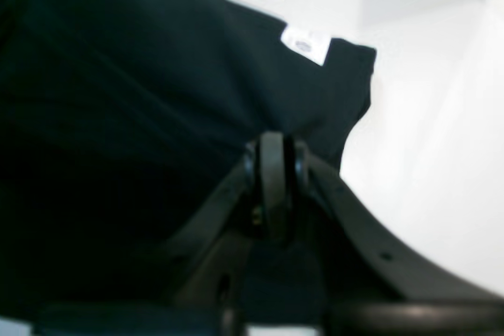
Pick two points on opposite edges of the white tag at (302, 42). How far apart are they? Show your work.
Physical span ≈ 3.8 cm
Endpoints: (281, 35), (327, 51)
Span in the image = √((327 − 281)² + (51 − 35)²) = 49 px
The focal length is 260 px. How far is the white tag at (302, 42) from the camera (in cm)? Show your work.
Distance from the camera = focal length × physical span ÷ span in the image = 260 × 3.8 ÷ 49 = 20.2 cm
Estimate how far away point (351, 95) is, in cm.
20.1
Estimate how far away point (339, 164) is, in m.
0.21
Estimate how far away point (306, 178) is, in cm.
9.3
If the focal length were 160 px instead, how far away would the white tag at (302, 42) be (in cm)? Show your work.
Distance from the camera = focal length × physical span ÷ span in the image = 160 × 3.8 ÷ 49 = 12.4 cm
